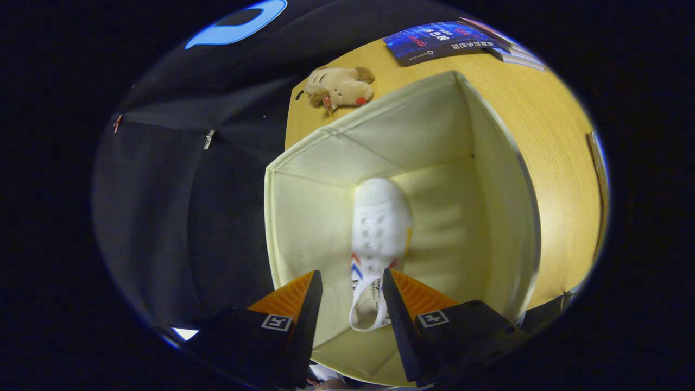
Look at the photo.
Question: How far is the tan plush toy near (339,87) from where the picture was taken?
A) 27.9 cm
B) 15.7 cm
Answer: A

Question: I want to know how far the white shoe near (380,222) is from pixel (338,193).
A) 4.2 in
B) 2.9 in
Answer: B

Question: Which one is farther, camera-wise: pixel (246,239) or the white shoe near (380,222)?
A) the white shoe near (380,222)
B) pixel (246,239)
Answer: B

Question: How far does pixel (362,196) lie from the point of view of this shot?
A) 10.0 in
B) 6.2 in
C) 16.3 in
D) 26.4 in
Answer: A

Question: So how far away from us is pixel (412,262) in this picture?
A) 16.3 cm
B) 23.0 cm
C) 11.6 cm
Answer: B

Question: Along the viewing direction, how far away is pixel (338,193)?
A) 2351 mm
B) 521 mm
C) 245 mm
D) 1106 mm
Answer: C

